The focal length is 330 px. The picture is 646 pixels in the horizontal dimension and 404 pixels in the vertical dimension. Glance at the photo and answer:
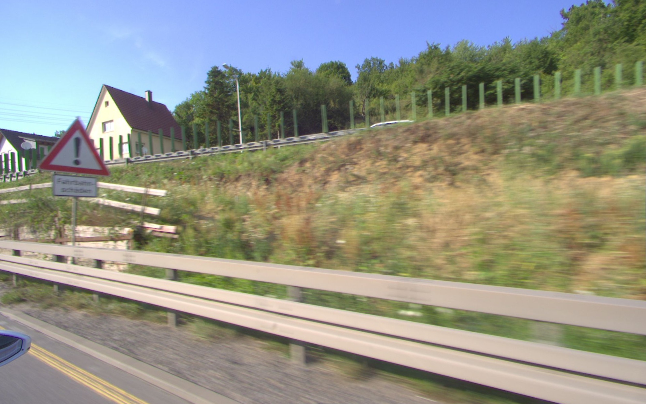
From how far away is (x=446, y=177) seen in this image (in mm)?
9394

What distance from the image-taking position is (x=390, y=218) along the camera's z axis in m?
6.00

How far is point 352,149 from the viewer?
12012 mm

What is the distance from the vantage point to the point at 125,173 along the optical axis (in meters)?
16.6

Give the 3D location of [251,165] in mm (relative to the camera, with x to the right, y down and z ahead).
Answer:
(-2986, -1713, 13667)

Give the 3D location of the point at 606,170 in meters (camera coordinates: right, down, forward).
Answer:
(6.61, -0.84, 7.72)

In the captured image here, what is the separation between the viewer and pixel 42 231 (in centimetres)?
1058

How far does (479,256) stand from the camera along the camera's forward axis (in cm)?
504

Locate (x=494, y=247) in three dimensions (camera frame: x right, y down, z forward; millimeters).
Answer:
(2714, 607, 5234)

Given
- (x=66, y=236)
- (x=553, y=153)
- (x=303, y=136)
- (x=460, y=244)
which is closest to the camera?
(x=460, y=244)

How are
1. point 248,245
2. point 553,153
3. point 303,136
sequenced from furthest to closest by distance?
point 303,136
point 553,153
point 248,245

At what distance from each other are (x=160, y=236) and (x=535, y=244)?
8209 millimetres

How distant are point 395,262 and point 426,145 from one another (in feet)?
20.9

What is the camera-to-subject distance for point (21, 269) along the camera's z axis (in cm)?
615

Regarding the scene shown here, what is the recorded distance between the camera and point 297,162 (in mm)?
12752

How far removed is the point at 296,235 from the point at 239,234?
1.56 meters

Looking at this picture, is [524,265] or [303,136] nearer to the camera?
[524,265]

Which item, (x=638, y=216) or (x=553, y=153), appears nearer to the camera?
(x=638, y=216)

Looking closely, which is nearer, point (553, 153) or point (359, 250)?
point (359, 250)

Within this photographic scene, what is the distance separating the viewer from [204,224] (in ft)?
28.3

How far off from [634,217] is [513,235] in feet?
4.62

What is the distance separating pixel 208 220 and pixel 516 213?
723cm

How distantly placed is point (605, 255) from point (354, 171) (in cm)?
766
